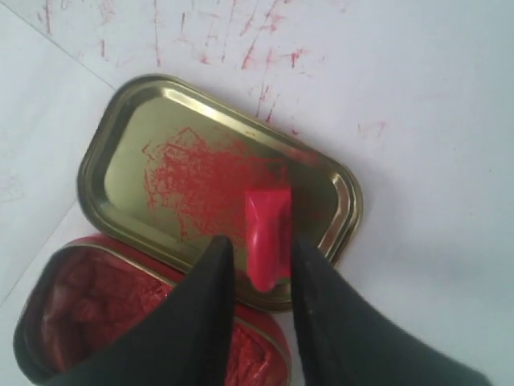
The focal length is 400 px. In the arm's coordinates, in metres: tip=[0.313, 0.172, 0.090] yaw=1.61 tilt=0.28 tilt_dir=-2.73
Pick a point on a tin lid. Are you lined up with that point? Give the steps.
Tin lid: pixel (172, 161)
Where the gripper would land: (267, 254)
Error right in the picture ≈ -0.052 m
Error up in the picture ≈ 0.032 m
Picture right, in the arm's axes = (cos(yaw), sin(yaw)) = (cos(1.61), sin(1.61)) = (-0.039, 0.999)
Picture up, in the arm's axes = (-sin(yaw), cos(yaw)) = (-0.999, -0.039)
Move = error right * picture right + error up * picture up = -0.052 * (-0.039, 0.999) + 0.032 * (-0.999, -0.039) = (-0.030, -0.053) m
Goal = tip + move = (0.313, 0.172) + (-0.030, -0.053) = (0.283, 0.119) m
Length of the move = sqrt((-0.030)^2 + (-0.053)^2) = 0.061 m
Lined up (within 0.02 m)? 0.061 >= 0.02, so no
